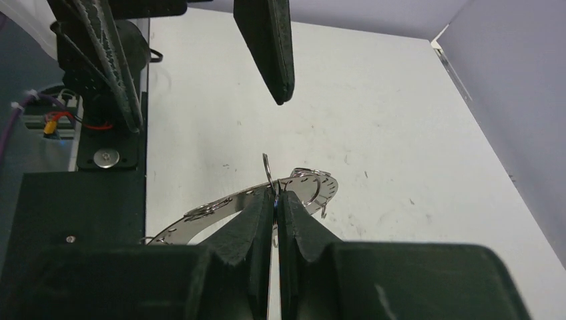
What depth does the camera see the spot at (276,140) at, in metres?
I'd say 0.480 metres.
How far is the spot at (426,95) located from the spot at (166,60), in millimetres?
Straight line: 562 millimetres.
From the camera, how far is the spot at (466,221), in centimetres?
Looks like 51.6 centimetres.
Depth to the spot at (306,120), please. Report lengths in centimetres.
It's about 52.2 centimetres away.
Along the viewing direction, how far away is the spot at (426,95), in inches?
Looks like 26.3 inches.
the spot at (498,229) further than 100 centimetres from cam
Nope
